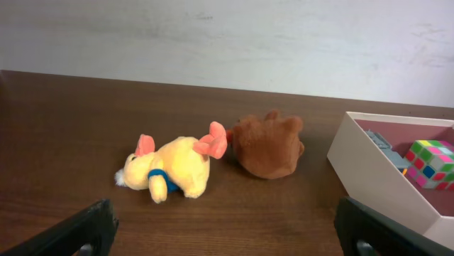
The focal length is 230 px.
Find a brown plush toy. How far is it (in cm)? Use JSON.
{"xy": [267, 145], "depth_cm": 32.6}
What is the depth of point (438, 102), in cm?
66.9
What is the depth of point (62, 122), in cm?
42.6
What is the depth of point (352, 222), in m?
0.08
